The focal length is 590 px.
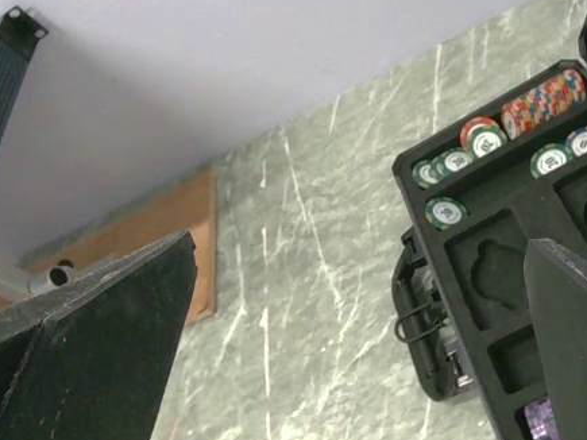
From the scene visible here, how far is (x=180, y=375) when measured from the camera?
27.57 inches

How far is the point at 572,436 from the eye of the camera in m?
0.108

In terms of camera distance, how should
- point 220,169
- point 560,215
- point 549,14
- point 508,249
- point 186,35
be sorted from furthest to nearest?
1. point 220,169
2. point 186,35
3. point 549,14
4. point 508,249
5. point 560,215

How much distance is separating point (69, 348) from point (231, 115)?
72.7cm

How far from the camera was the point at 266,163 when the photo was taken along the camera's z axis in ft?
2.610

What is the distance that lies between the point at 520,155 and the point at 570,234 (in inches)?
4.16

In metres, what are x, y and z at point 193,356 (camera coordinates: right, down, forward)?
(-0.110, 0.154, 0.701)

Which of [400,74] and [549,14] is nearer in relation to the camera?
[549,14]

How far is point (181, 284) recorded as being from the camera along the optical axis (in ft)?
0.479

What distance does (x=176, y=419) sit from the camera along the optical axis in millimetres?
673

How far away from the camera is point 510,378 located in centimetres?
43.0

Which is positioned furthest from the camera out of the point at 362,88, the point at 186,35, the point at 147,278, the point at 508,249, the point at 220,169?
the point at 220,169

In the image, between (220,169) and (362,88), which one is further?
(220,169)

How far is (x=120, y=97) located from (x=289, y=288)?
33.7 cm

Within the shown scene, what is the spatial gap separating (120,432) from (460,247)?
1.412 feet

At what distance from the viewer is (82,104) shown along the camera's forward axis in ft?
2.582

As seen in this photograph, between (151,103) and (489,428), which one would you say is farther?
(151,103)

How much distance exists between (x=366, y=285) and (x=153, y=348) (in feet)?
1.594

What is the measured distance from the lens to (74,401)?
0.100m

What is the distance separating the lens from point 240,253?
73.8 centimetres

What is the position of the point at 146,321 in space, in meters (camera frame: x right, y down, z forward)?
(-0.029, 0.020, 0.126)

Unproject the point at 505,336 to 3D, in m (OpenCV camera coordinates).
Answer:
(0.162, 0.090, 0.437)

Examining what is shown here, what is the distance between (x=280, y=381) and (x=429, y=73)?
1.298 feet
